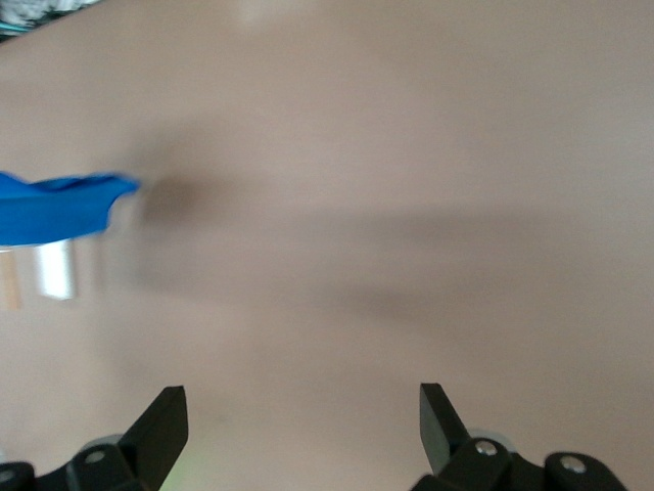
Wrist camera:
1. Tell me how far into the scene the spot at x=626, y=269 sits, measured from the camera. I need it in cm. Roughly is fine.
It's roughly 32 cm from the lens.
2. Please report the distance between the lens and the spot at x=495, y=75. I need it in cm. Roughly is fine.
36 cm or so.
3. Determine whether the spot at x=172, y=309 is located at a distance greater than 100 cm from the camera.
no
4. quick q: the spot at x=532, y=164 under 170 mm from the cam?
no
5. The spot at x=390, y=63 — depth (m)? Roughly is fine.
Roughly 0.40 m.
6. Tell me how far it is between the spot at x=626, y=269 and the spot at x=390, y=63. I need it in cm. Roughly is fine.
29 cm
